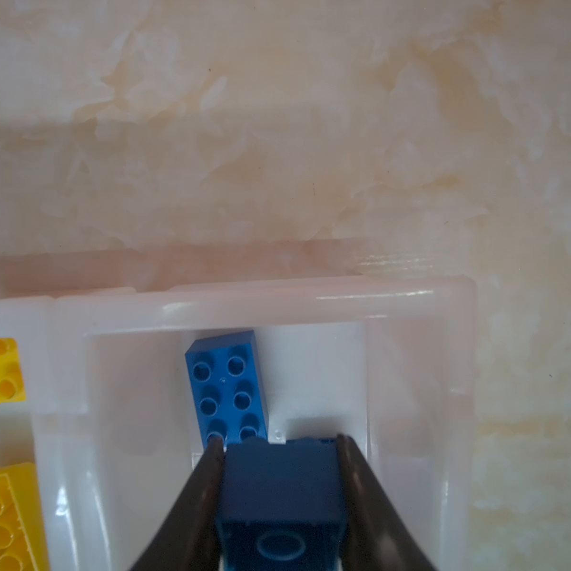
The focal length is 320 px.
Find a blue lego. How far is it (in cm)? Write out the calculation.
Location: (222, 361)
Opposite edges: (193, 395), (262, 384)
Size in the image = sqrt((262 - 193)^2 + (395 - 384)^2) = 70 px
True size ≈ 3.3 cm
Distance = focal length * true size / size in the image = 320 * 3.3 / 70 = 15.1 cm
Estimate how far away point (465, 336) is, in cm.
9.0
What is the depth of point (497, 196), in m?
0.162
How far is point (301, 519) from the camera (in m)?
0.075
